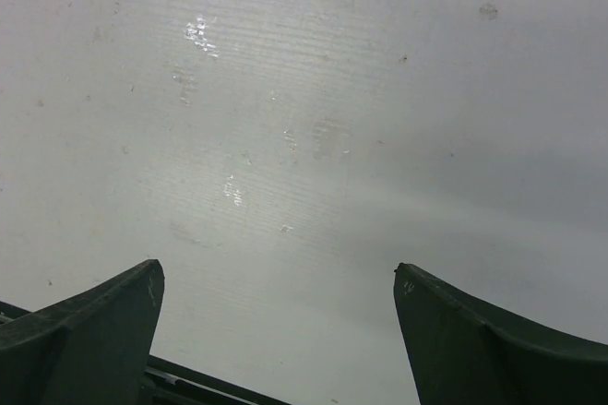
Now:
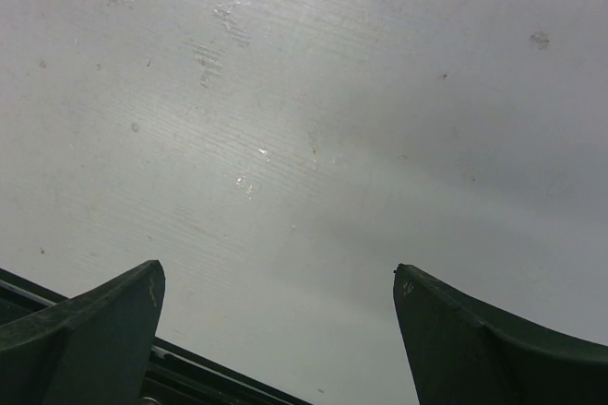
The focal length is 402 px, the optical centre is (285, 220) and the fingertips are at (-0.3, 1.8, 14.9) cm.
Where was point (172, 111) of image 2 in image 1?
[157, 129]
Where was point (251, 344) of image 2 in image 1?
[259, 358]
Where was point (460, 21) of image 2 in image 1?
[410, 5]
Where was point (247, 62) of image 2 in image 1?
[220, 74]
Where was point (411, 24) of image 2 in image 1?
[365, 15]
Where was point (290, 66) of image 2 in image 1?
[259, 71]
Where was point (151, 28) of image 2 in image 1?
[132, 55]
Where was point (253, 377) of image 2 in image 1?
[265, 394]
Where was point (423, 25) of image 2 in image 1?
[376, 14]
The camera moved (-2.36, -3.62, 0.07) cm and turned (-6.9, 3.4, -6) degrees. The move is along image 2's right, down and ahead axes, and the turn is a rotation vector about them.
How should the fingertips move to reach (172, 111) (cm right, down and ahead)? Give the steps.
Same point in image 1: (157, 129)
Lens distortion: small
Without the rotation = (157, 129) rotated by (6.9, -3.4, 6) degrees = (138, 59)
Shift in y = 59 - 111 = -52 px
Pixels from centre = 59 - 220 = -161 px
Depth = (focal length × move down - pixels from centre × move ahead) / shift = (402 × (-3.62) - (-161) × 0.07) / (-52) = (-1455.24 - (-11.27)) / (-52) = -1443.97 / (-52) = 27.8 cm
Right of the camera = (x - centre x) × depth / focal length = (172 - 285) × 27.8 / 402 = -7.8 cm
Down from the camera = (y - centre y) × depth / focal length = (111 - 220) × 27.8 / 402 = -7.5 cm
From the fingertips = (right, down, depth) - fingertips = (-7.8, -7.5, 27.8) - (-0.3, 1.8, 14.9) = (-7.5, -9.3, 12.9) cm
Between the fingers? no
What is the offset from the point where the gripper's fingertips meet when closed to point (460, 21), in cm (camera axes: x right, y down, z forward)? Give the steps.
Same point in image 1: (410, 5)
Lens distortion: small
Without the rotation = (410, 5) rotated by (6.9, -3.4, 6) degrees = (418, -43)
Shift in y = -43 - 21 = -64 px
Pixels from centre = -43 - 220 = -263 px
Depth = (focal length × move down - pixels from centre × move ahead) / shift = (402 × (-3.62) - (-263) × 0.07) / (-64) = (-1455.24 - (-18.41)) / (-64) = -1436.83 / (-64) = 22.5 cm
Right of the camera ≈ 9.9 cm
Down from the camera ≈ -11.3 cm
From the fingertips = (right, down, depth) - fingertips = (9.9, -11.3, 22.5) - (-0.3, 1.8, 14.9) = (10.2, -13.1, 7.6) cm
Between the fingers? no
